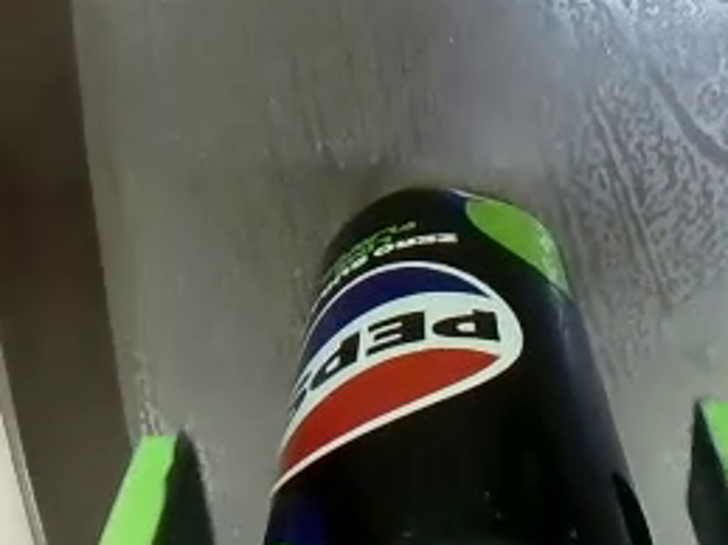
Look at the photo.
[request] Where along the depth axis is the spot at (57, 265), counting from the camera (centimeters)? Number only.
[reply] 20.3
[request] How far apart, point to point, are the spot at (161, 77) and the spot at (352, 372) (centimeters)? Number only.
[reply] 8.5
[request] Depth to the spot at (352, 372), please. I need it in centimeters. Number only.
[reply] 14.0
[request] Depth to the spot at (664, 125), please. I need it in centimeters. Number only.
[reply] 19.8
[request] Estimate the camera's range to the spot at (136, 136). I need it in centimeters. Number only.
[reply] 20.1
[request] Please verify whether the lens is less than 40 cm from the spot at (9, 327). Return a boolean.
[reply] True
